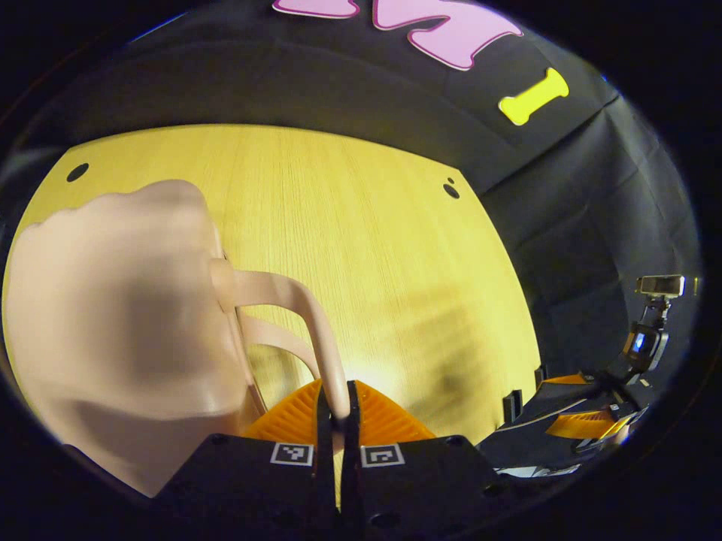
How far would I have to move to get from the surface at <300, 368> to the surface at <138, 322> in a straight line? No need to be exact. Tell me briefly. Estimated: 19 cm.
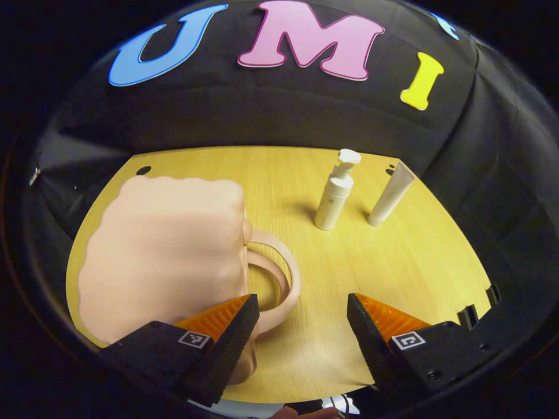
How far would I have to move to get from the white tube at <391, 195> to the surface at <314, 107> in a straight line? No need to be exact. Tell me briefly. Estimated: 37 cm.
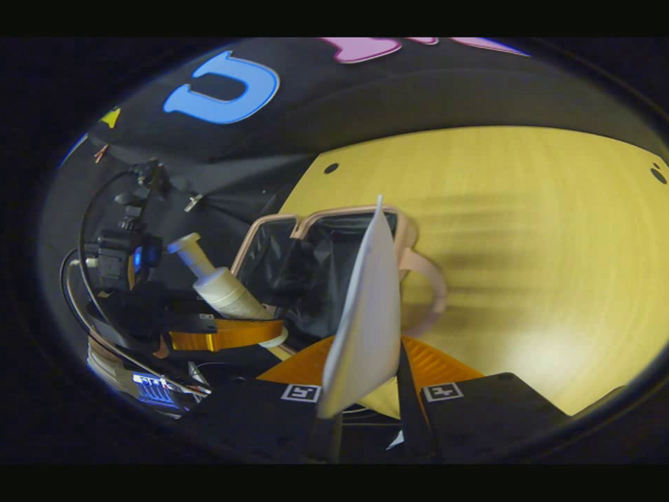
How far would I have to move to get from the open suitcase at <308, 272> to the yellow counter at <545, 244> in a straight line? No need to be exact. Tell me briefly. Estimated: 39 cm.
